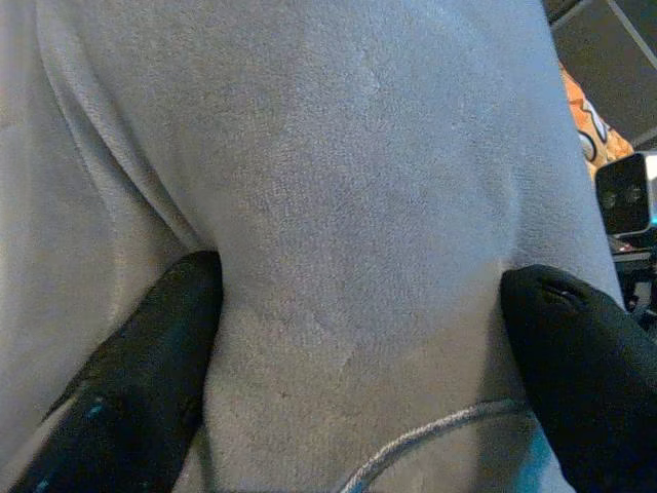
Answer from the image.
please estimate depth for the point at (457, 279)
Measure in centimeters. Roughly 8.6cm
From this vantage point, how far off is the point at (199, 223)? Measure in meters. Roughly 0.085m
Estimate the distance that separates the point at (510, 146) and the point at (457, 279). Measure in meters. Roughly 0.037m
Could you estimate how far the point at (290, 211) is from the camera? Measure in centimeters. Roughly 7.5cm
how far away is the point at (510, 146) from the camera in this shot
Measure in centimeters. Roughly 9.8cm
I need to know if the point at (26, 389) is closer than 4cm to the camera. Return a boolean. False
